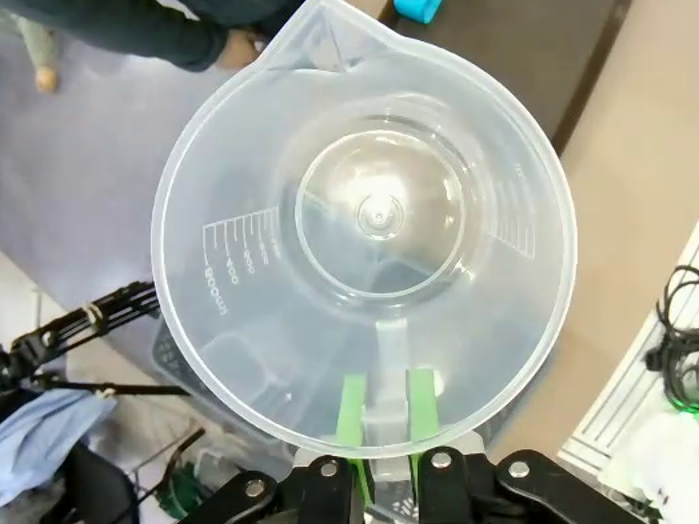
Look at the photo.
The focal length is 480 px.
What's the depth to the point at (148, 340)?
Somewhere near 1.91 m.
Next, the distance between the point at (14, 267) and the point at (60, 450).
Around 1.07 m, point to point.
Compute the norm of the vector from the point at (220, 476) to the point at (388, 386).
About 1.79 m apart.
Work out which of the point at (220, 476) and the point at (14, 267) is closer to the camera.
Pretty sure it's the point at (220, 476).
What is the direct line distance between the point at (195, 110) and the point at (0, 330)?
~1.72 m
